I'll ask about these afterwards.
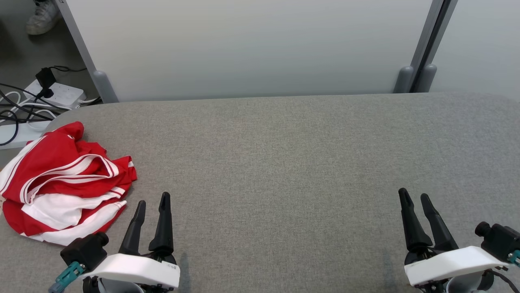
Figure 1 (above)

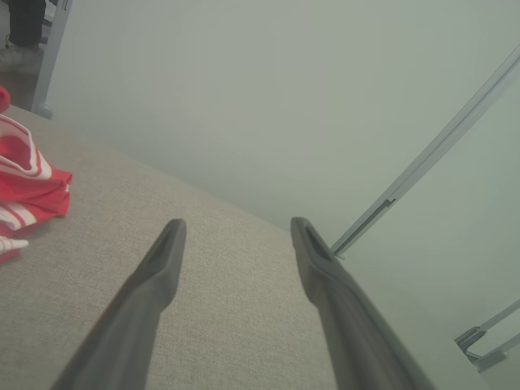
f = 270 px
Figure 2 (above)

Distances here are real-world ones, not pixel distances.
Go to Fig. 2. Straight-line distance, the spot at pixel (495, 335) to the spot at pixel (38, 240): 173 cm.
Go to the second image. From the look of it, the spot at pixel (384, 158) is 81 cm from the camera.
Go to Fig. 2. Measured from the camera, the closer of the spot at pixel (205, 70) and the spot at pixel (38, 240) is the spot at pixel (38, 240).
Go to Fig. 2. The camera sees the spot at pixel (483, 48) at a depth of 69 cm.
